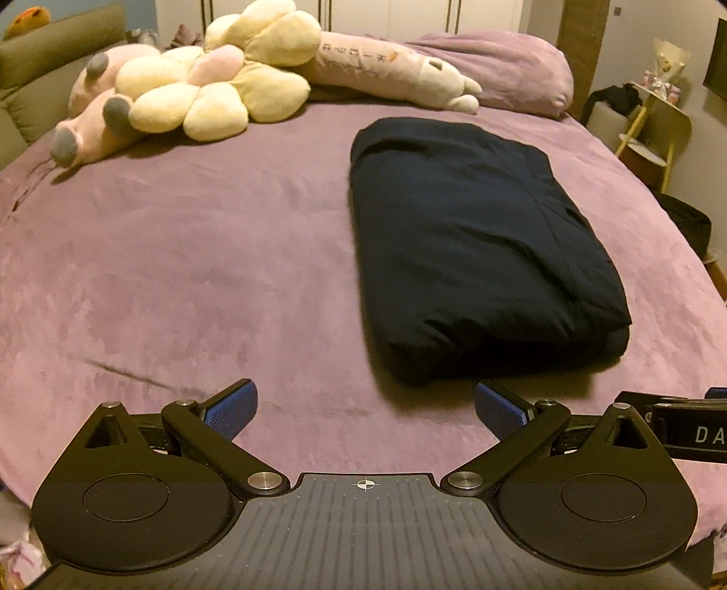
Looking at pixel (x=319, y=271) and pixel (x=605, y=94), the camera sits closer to pixel (x=319, y=271).
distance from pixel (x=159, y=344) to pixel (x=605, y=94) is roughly 291 cm
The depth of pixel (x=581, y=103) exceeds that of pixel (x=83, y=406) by 217 cm.
